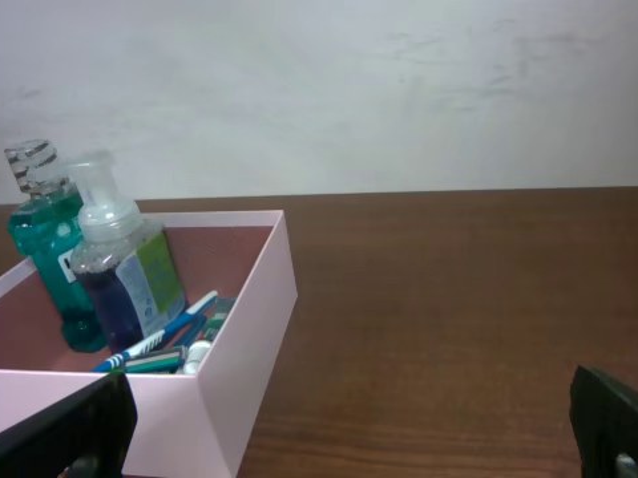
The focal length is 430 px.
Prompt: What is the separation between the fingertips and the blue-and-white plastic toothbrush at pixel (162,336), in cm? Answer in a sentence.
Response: The distance from the fingertips to the blue-and-white plastic toothbrush at pixel (162,336) is 30.4 centimeters.

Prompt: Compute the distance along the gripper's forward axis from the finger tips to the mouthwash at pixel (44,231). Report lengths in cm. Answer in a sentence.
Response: In the pointing direction, the distance still to close between the jaws and the mouthwash at pixel (44,231) is 21.7 centimeters.

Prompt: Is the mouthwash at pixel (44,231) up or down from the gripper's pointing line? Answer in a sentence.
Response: To aim directly at the mouthwash at pixel (44,231), the end effector must shift, in its own frame, down.

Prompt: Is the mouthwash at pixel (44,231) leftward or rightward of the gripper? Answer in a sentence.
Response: To reach the mouthwash at pixel (44,231), the hand has to go left.

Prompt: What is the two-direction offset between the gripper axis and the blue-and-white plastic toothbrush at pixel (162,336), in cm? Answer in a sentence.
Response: The sideways and vertical offset from the gripper's axis to the blue-and-white plastic toothbrush at pixel (162,336) is 14.9 centimeters left and 15.2 centimeters down.

